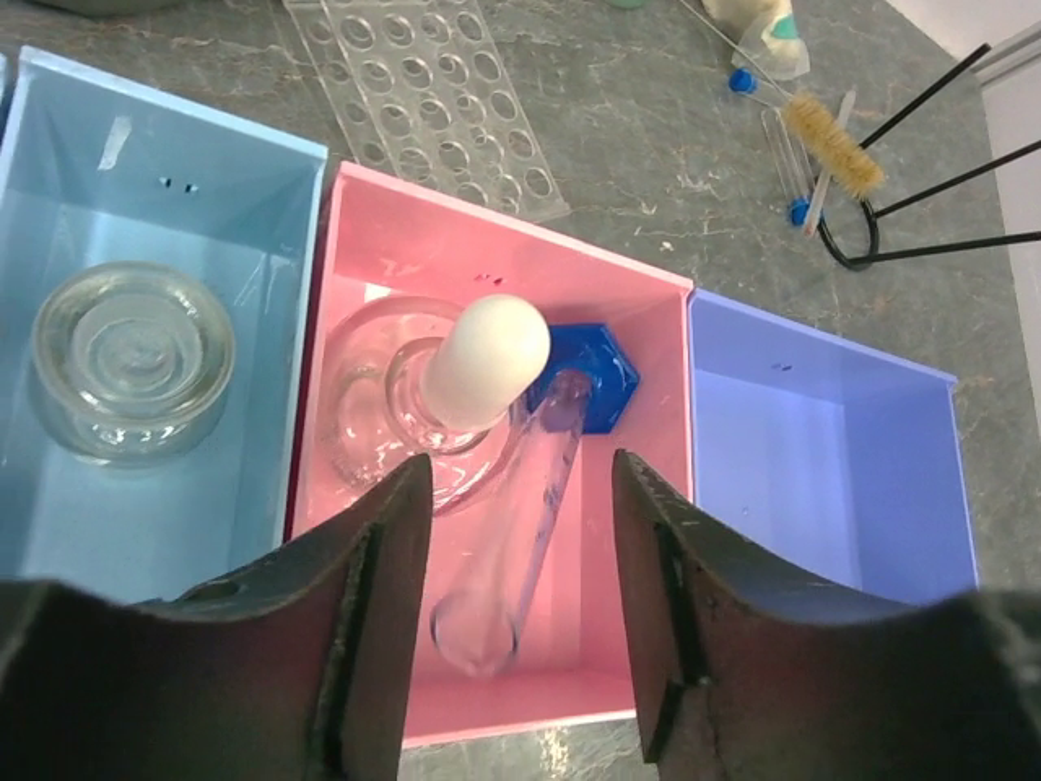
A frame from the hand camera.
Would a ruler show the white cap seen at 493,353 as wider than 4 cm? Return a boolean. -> false
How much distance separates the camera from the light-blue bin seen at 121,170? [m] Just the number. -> 0.195
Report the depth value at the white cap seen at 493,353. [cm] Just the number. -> 16.5
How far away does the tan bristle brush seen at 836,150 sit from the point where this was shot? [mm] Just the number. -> 446
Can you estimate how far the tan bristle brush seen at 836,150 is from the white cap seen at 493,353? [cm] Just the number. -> 39.5
